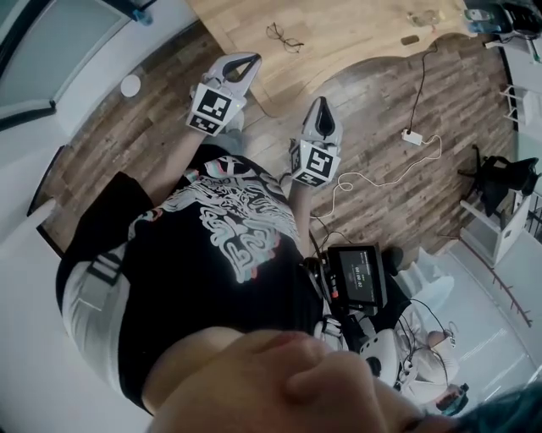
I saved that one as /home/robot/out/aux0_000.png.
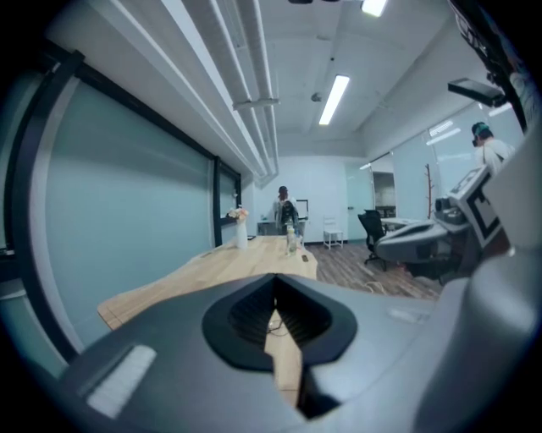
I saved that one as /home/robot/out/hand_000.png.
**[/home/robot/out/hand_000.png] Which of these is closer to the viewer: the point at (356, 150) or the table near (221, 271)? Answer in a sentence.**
Between the point at (356, 150) and the table near (221, 271), the lens is nearest to the table near (221, 271).

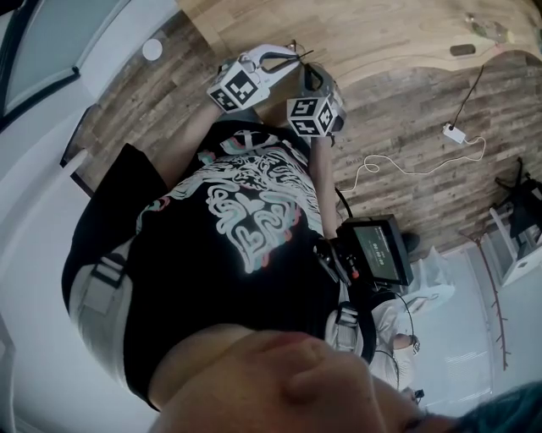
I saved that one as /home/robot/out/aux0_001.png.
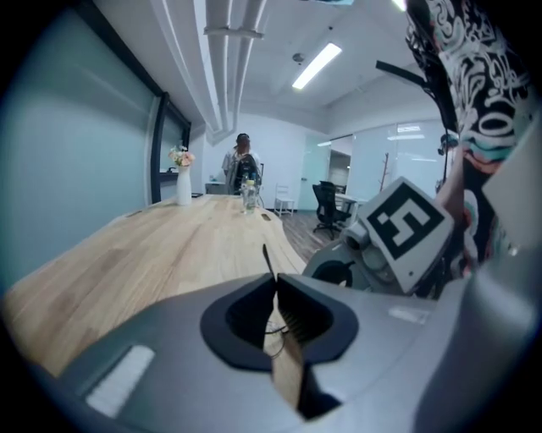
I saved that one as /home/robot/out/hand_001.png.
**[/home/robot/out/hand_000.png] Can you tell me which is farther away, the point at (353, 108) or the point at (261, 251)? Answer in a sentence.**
Between the point at (353, 108) and the point at (261, 251), the object deeper in the scene is the point at (353, 108).

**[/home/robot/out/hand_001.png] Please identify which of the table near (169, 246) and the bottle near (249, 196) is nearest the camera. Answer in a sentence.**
In the comparison between the table near (169, 246) and the bottle near (249, 196), the closer to the camera is the table.

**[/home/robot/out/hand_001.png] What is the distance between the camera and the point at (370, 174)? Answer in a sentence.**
From the lens, the point at (370, 174) is about 231 centimetres away.

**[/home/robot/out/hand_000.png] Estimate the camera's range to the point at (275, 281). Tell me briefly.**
The depth at the point at (275, 281) is 10 centimetres.

